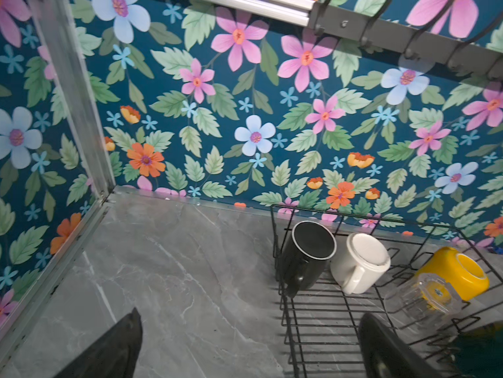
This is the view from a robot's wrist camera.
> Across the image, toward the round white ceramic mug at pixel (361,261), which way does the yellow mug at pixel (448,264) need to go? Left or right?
left
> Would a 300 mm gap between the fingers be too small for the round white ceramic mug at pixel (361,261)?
no
